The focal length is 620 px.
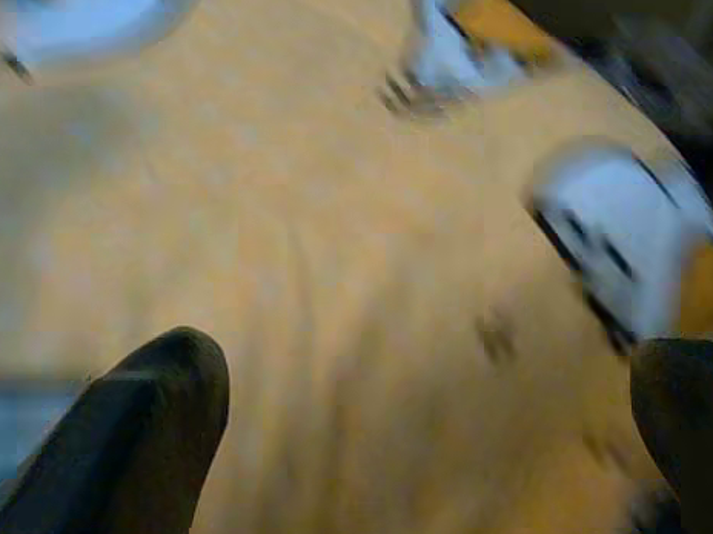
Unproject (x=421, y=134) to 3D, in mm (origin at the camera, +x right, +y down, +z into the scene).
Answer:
(36, -72, 340)

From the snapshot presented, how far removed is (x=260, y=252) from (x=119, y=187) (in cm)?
7.2

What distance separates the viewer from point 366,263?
0.940 ft

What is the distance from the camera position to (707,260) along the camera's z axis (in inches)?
14.71

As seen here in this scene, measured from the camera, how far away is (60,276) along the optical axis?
25.8cm

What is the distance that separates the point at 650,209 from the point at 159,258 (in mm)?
262

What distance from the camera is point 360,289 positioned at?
28.0cm

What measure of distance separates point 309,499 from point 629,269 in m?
0.204

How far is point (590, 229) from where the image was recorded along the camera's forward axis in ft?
1.062

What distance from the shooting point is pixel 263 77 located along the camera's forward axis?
1.180 ft

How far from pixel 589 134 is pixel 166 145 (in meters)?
0.234

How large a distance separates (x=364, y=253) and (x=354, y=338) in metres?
0.041

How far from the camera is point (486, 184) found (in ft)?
1.058

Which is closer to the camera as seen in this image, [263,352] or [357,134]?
[263,352]

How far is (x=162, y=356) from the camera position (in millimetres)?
89

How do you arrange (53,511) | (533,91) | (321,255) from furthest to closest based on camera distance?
(533,91) > (321,255) > (53,511)

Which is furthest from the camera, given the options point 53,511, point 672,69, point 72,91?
point 672,69

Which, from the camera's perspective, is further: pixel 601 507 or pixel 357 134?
pixel 601 507

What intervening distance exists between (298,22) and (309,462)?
0.279m

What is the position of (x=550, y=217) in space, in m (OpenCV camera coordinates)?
(0.101, -0.026, 0.320)

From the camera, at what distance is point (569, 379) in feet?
1.060

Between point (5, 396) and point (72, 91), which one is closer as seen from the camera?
point (5, 396)

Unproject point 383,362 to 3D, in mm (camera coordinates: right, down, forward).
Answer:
(12, 43, 277)
